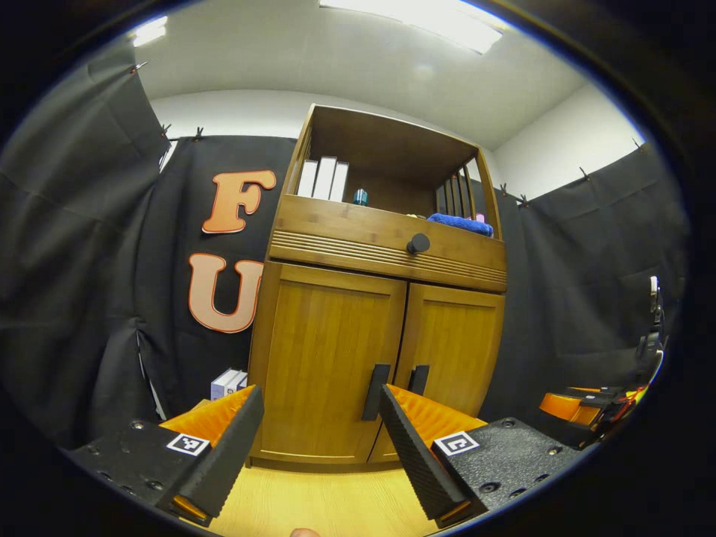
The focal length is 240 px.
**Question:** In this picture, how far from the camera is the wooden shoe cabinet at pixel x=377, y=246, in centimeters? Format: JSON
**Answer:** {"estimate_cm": 46.2}

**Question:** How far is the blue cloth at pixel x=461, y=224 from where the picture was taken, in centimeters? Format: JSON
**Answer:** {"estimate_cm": 54.9}

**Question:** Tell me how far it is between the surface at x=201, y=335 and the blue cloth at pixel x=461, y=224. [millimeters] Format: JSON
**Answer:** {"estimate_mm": 966}

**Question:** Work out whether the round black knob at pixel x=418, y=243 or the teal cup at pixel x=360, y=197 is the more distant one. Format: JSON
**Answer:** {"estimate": "teal cup"}

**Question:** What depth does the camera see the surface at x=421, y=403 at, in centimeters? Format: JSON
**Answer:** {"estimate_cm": 11.6}

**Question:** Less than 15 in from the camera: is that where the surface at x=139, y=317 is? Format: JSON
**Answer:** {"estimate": false}

